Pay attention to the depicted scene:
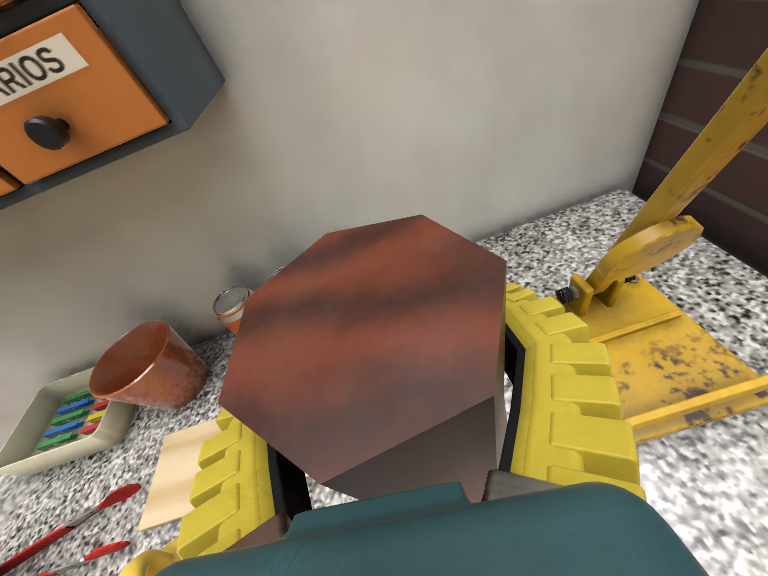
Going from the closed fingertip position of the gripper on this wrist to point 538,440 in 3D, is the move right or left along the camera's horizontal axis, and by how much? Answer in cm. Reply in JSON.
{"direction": "right", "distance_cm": 2.4}

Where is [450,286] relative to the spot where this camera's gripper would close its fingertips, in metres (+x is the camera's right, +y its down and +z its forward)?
(0.011, -0.025, -0.062)

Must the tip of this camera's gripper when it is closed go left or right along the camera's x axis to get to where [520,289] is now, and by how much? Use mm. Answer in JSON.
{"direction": "right", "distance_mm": 48}

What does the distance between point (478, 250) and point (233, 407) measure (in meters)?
0.073

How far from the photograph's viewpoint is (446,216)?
1.689 ft

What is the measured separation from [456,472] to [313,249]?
0.082m

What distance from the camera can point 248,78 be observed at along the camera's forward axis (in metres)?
0.332

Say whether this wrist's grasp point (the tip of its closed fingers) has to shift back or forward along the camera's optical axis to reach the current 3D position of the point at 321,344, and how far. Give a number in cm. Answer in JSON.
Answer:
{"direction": "back", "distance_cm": 6.2}

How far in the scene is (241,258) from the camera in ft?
1.613

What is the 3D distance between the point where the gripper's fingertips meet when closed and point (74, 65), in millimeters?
248

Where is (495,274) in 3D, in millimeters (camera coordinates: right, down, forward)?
(28, -3, 75)

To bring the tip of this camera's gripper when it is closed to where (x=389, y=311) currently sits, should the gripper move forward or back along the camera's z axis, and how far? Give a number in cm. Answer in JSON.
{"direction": "back", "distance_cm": 6.1}

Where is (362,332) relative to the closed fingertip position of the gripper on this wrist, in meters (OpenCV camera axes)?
(-0.011, -0.014, -0.063)

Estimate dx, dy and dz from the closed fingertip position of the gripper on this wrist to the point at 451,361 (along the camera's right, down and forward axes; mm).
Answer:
(8, -10, -75)

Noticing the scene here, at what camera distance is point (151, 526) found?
384 millimetres

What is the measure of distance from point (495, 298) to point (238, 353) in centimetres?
6.9

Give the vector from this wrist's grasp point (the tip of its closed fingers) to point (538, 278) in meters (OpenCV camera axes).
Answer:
(0.232, -0.040, 0.327)

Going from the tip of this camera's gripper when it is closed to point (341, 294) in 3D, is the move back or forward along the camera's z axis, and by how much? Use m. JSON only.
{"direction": "back", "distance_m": 0.052}

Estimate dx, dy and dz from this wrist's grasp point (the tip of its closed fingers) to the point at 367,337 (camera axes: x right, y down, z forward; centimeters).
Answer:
(-1.0, -1.3, -6.5)

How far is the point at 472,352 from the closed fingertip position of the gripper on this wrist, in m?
0.077
